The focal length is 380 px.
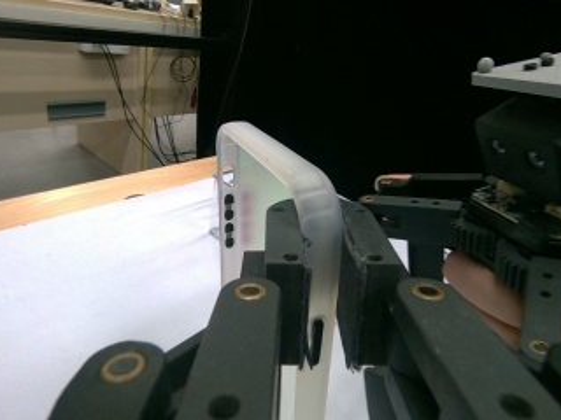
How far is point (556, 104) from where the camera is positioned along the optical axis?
0.143 m

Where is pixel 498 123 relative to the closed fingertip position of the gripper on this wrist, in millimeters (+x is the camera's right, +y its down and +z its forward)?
(79, -42, 38)

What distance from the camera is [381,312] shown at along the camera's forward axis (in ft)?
0.254

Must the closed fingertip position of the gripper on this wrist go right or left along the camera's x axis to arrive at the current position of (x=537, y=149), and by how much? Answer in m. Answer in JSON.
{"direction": "right", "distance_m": 0.086}

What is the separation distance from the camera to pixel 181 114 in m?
1.728

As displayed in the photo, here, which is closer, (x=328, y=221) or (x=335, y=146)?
(x=328, y=221)

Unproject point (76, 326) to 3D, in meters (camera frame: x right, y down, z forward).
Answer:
(-0.160, 0.091, 0.294)

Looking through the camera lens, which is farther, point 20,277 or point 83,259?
point 83,259

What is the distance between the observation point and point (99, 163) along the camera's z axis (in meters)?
1.874

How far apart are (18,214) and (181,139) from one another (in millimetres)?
1443

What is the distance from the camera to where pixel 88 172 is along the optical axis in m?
1.782

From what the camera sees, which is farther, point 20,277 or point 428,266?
point 20,277

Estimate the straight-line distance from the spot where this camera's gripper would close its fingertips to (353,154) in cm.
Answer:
122.0

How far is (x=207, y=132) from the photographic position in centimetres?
154.7

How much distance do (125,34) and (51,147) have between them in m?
1.115

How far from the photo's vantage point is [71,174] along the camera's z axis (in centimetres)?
172.6

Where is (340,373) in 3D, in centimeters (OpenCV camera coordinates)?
(4.9, 13.2, 30.6)

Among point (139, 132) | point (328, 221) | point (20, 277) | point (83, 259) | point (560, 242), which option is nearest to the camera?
point (328, 221)

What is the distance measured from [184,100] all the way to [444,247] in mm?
1689

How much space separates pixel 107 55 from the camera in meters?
1.363

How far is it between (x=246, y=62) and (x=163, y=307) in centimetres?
124.6

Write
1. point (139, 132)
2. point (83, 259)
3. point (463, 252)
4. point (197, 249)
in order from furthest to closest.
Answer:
1. point (139, 132)
2. point (197, 249)
3. point (83, 259)
4. point (463, 252)

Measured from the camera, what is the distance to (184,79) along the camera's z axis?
165.7 cm

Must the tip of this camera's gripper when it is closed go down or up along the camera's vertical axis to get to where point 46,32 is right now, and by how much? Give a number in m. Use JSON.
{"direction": "up", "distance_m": 0.452}

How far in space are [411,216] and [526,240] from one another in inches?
1.93

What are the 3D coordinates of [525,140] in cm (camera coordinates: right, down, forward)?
(9.1, -2.6, 14.2)

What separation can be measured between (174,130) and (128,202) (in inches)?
54.13
